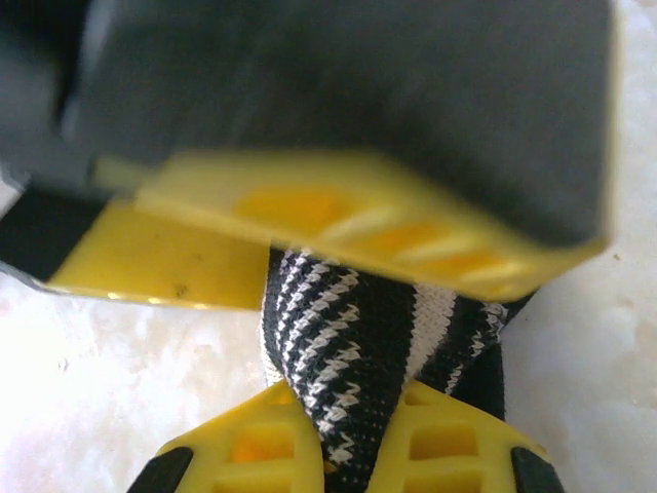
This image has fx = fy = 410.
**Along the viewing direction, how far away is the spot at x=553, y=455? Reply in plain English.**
4.1 inches or so.

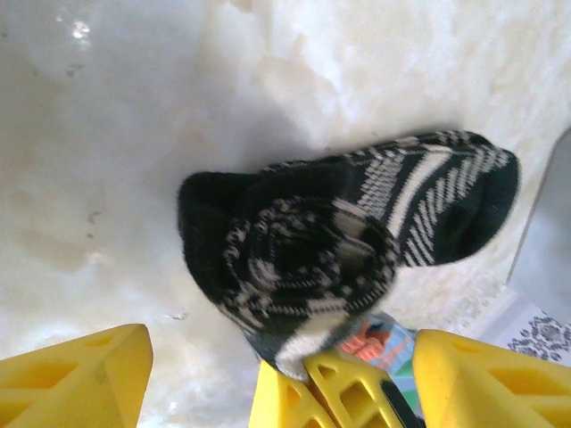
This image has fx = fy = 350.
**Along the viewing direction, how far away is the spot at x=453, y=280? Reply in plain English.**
12.8 inches or so.

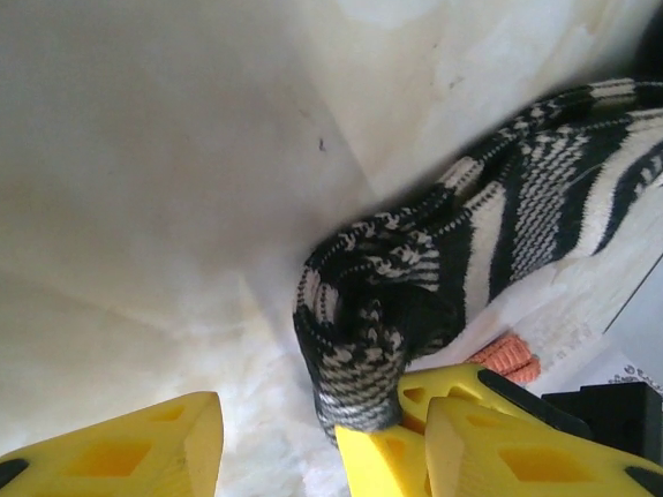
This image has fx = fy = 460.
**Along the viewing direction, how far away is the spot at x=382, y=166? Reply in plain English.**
3.7 inches or so.

